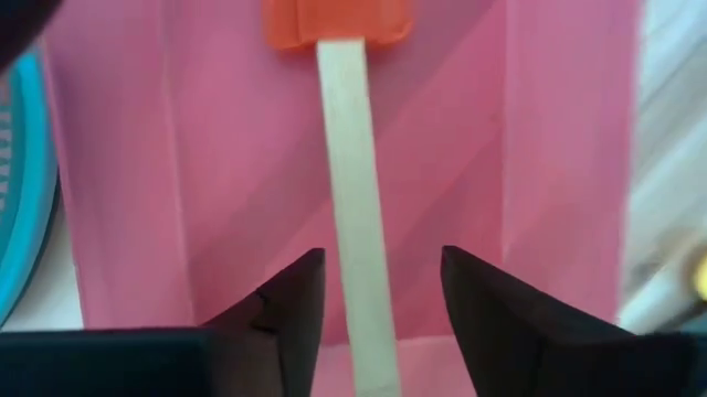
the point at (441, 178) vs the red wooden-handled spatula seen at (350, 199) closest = the red wooden-handled spatula seen at (350, 199)
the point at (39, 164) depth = 14.4 centimeters
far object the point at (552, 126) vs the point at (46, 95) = the point at (552, 126)
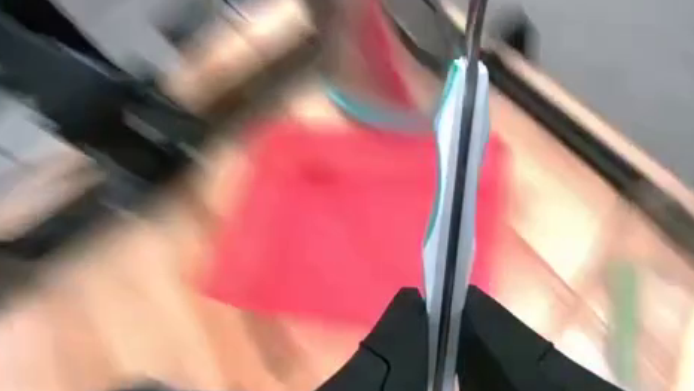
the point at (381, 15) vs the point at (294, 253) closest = the point at (381, 15)
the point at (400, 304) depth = 9.1 centimeters
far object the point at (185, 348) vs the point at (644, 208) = the point at (185, 348)
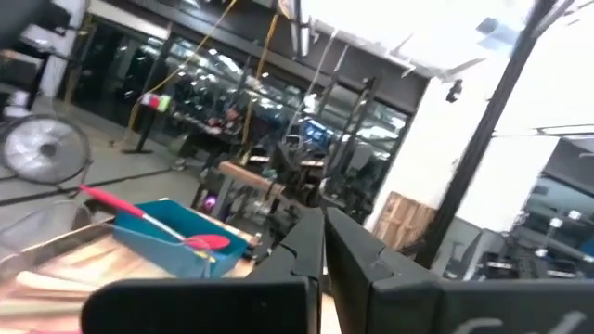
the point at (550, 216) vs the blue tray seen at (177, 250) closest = the blue tray seen at (177, 250)
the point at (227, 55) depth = 479.1 centimeters
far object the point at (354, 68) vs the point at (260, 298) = the point at (354, 68)
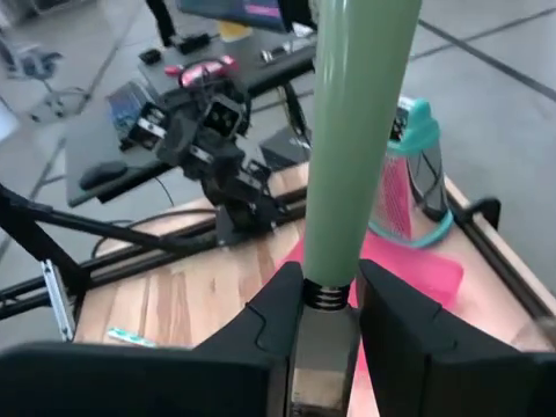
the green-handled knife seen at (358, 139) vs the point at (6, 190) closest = the green-handled knife seen at (358, 139)
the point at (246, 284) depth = 67.8 centimeters
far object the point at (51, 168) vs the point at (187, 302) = the point at (51, 168)
